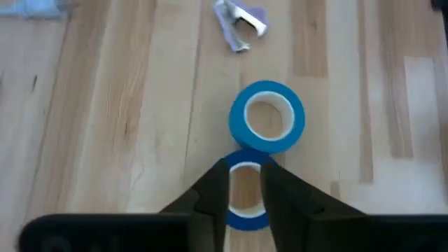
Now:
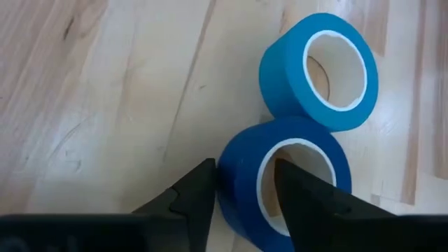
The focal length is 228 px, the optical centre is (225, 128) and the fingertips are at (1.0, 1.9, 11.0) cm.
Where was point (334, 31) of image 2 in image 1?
[265, 90]
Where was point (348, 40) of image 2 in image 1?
[276, 93]
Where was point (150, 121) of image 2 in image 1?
[172, 165]
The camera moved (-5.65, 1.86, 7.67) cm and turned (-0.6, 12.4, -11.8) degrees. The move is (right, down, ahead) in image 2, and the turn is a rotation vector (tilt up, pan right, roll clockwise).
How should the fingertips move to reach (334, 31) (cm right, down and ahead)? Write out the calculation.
Match in image 1: (265, 90)
Lens distortion: small
Corrected for the turn = (265, 90) rotated by (0.6, -12.4, 11.8) degrees = (223, 92)
Disparity in x = 223 - 334 = -111 px
Pixels from centre = 223 - 225 = -2 px
Depth = (focal length * move right - pixels from centre * move ahead) / disparity = (228 * (-5.65) - (-2) * 7.67) / (-111) = (-1288.2 - (-15.34)) / (-111) = -1272.86 / (-111) = 11.5 cm
Right of the camera = (x - centre x) * depth / focal length = (334 - 225) * 11.5 / 228 = 5.5 cm
Down from the camera = (y - centre y) * depth / focal length = (31 - 128) * 11.5 / 228 = -4.9 cm
Offset = (right, down, depth) - fingertips = (5.5, -4.9, 11.5) - (1.0, 1.9, 11.0) = (4.5, -6.8, 0.5) cm
Between the fingers? no
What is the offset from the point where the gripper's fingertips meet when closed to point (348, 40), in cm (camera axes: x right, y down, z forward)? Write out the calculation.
Match in image 1: (276, 93)
Lens distortion: small
Corrected for the turn = (276, 93) rotated by (0.6, -12.4, 11.8) degrees = (232, 97)
Disparity in x = 232 - 348 = -116 px
Pixels from centre = 232 - 225 = 7 px
Depth = (focal length * move right - pixels from centre * move ahead) / disparity = (228 * (-5.65) - 7 * 7.67) / (-116) = (-1288.2 - 53.69) / (-116) = -1341.89 / (-116) = 11.6 cm
Right of the camera = (x - centre x) * depth / focal length = (348 - 225) * 11.6 / 228 = 6.3 cm
Down from the camera = (y - centre y) * depth / focal length = (40 - 128) * 11.6 / 228 = -4.5 cm
Offset = (right, down, depth) - fingertips = (6.3, -4.5, 11.6) - (1.0, 1.9, 11.0) = (5.3, -6.4, 0.6) cm
Between the fingers? no
